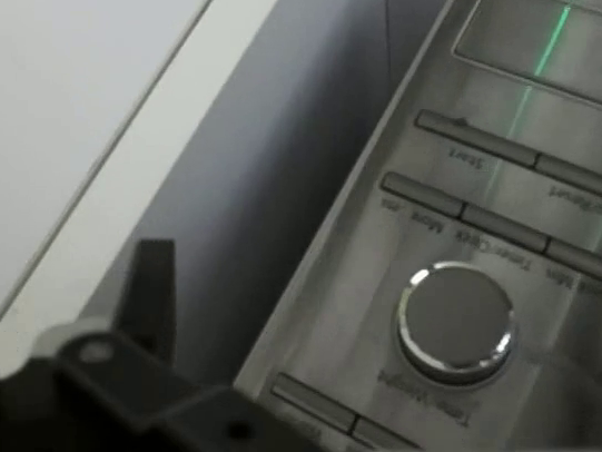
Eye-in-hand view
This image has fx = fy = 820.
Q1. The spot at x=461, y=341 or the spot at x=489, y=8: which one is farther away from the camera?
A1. Comparing how far the spot at x=461, y=341 and the spot at x=489, y=8 are from the camera, the farther is the spot at x=489, y=8.

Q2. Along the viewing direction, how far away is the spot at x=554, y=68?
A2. Measured from the camera, the spot at x=554, y=68 is 0.235 m away.

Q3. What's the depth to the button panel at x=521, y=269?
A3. The button panel at x=521, y=269 is at a depth of 0.215 m.

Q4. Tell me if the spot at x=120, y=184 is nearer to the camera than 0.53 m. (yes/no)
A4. yes

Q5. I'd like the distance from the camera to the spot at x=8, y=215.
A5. The distance between the lens and the spot at x=8, y=215 is 0.226 m.

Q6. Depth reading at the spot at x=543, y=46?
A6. The distance from the camera to the spot at x=543, y=46 is 0.238 m.

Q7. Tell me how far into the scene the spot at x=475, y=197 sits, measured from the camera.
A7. The z-distance from the camera to the spot at x=475, y=197 is 0.224 m.

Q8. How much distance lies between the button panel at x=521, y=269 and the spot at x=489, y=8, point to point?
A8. The real-world distance between the button panel at x=521, y=269 and the spot at x=489, y=8 is approximately 0.082 m.

